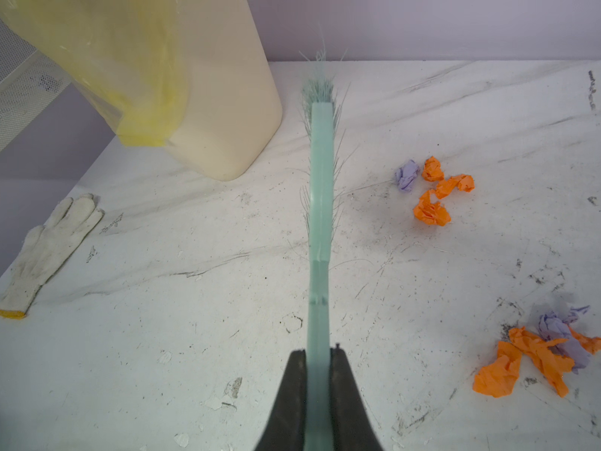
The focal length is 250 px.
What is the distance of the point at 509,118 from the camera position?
321 millimetres

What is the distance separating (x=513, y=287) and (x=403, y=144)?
0.693ft

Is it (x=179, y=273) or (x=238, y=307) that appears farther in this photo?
(x=179, y=273)

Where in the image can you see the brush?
[322, 176]

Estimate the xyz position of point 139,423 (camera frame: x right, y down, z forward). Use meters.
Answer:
(-0.177, 0.205, 0.299)

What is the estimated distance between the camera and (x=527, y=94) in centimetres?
32.8

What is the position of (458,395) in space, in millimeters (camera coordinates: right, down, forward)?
(142, 143, 224)

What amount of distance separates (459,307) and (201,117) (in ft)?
1.163

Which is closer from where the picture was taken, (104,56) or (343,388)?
(343,388)

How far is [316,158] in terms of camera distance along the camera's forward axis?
99mm

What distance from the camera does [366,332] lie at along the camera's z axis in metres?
0.267

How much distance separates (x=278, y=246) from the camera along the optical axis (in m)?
0.344

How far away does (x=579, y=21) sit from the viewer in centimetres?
31.9

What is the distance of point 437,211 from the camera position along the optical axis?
293 mm

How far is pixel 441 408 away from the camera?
22.4cm

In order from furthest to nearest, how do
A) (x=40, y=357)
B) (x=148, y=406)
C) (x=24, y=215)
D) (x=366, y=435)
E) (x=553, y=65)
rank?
(x=24, y=215)
(x=40, y=357)
(x=553, y=65)
(x=148, y=406)
(x=366, y=435)

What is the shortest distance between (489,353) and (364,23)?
0.497 metres

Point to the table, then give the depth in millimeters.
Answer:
[506, 117], 324 millimeters

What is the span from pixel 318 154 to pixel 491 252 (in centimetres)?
26.3
